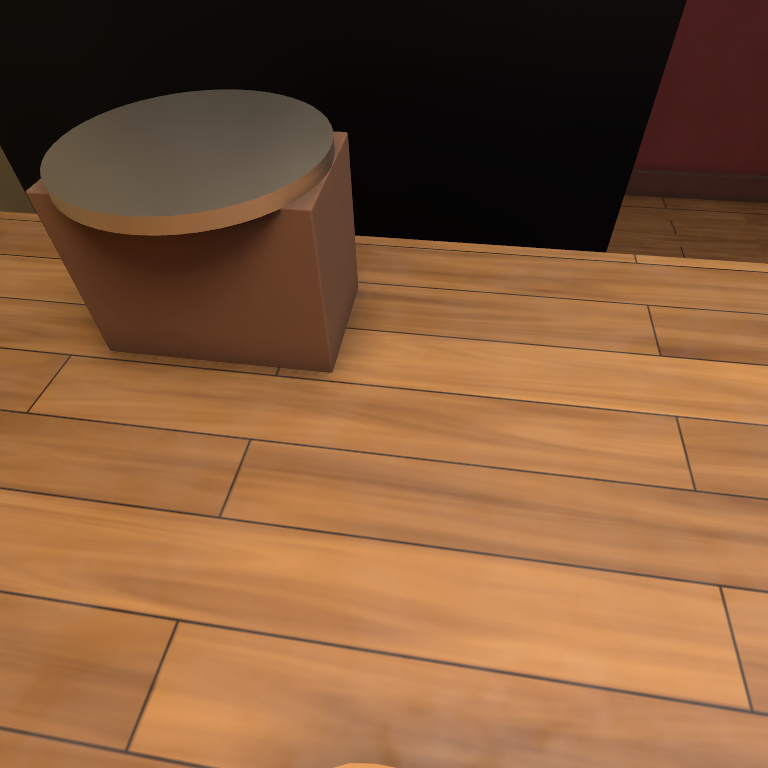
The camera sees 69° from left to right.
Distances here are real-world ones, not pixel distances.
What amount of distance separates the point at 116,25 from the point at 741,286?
115.7 centimetres

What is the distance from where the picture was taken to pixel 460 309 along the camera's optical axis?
0.615 meters

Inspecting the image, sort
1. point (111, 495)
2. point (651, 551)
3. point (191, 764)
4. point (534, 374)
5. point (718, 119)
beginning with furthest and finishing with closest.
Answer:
point (718, 119), point (534, 374), point (111, 495), point (651, 551), point (191, 764)

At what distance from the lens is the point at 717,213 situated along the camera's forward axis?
8.524 ft

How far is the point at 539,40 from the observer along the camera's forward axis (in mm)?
961

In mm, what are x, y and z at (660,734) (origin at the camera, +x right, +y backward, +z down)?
(169, -337, 214)

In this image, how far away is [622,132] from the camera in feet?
3.440

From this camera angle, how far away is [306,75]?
1062 millimetres

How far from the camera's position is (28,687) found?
14.29 inches

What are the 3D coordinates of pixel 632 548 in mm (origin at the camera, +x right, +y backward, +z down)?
(188, -419, 125)

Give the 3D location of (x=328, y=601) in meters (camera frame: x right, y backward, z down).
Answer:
(-0.040, -0.397, 0.156)

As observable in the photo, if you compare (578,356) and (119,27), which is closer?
(578,356)

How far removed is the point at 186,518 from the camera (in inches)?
17.52

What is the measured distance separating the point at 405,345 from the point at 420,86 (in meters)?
0.702

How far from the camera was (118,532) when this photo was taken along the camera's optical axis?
0.438m

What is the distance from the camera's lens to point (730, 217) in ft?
8.439

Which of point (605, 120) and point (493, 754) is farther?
point (605, 120)

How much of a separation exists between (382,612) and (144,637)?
166mm

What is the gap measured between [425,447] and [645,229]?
2.457 metres

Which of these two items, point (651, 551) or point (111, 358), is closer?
point (651, 551)

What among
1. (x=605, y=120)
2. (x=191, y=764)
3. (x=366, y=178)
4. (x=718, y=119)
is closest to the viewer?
(x=191, y=764)

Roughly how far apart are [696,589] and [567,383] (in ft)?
0.682

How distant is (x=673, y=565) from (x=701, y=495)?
0.240 feet
